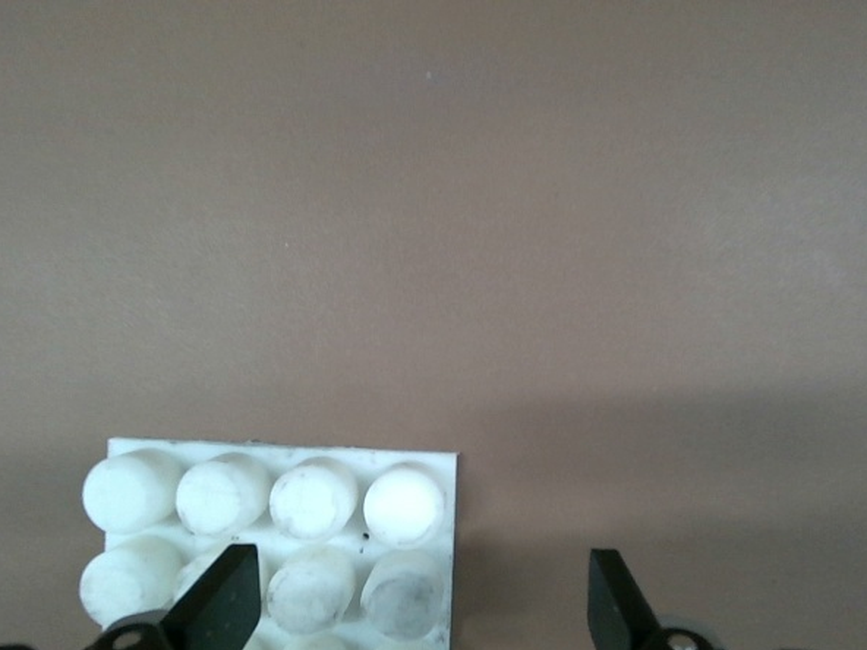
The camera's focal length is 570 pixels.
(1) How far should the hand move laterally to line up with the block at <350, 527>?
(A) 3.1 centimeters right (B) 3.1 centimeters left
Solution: (B) 3.1 centimeters left
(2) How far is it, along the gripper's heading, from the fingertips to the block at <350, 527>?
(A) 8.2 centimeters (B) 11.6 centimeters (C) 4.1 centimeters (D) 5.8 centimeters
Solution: (C) 4.1 centimeters
